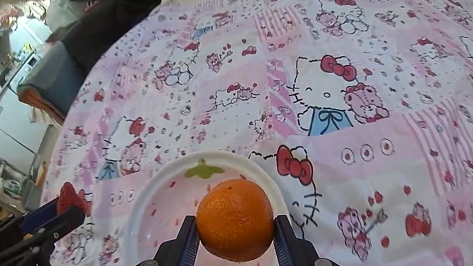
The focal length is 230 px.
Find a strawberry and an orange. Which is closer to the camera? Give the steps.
Strawberry: at (68, 197), depth ~ 16.6 cm
Orange: at (234, 215), depth ~ 10.2 cm
Depths: 10.2 < 16.6
Answer: orange
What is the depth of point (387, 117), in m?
0.207
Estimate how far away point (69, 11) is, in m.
0.669
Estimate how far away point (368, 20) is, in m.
0.287
